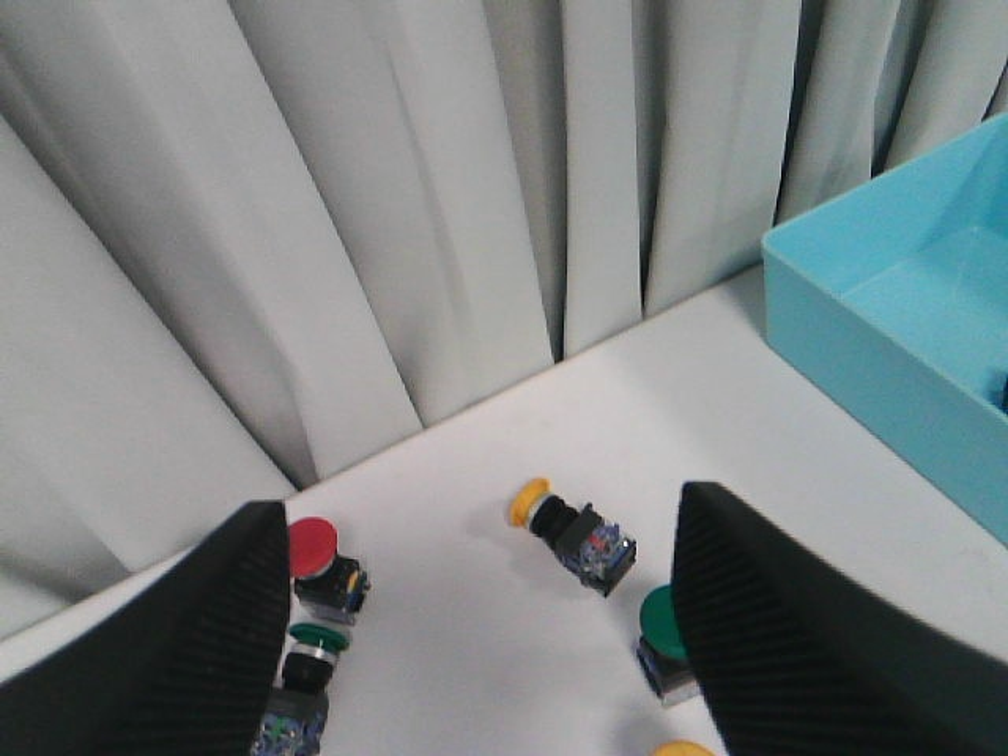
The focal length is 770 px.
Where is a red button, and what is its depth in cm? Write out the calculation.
Position in the image: (312, 534)
Endpoints: (311, 519), (314, 574)
Span in pixels = sqrt((314 - 311)^2 + (574 - 519)^2) = 55 px
Actual span: about 3.3 cm
Distance = focal length * actual span / span in pixels = 770 * 3.3 / 55 = 46.2 cm
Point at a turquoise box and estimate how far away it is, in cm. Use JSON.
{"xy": [887, 279], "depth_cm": 61.8}
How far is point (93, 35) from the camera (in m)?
0.307
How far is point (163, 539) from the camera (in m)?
0.549
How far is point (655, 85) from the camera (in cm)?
49.4
